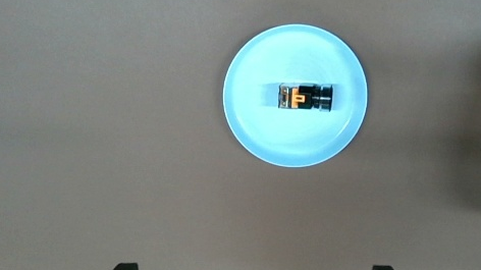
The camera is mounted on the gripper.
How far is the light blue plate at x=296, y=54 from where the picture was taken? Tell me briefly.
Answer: From the lens, the light blue plate at x=296, y=54 is about 508 millimetres away.
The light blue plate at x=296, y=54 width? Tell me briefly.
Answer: The real width of the light blue plate at x=296, y=54 is roughly 187 millimetres.
